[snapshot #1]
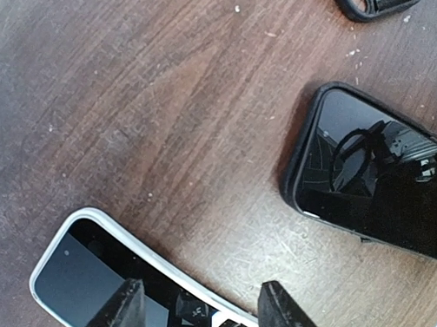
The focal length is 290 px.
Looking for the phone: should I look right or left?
right
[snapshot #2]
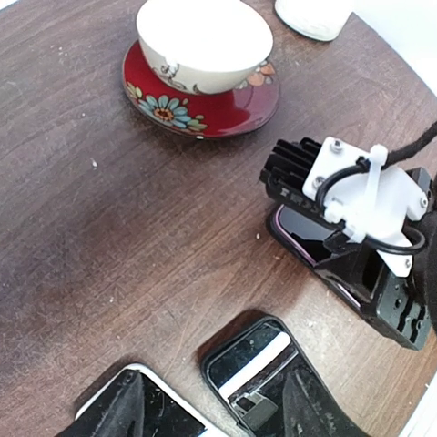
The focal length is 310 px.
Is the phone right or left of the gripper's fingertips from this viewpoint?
left
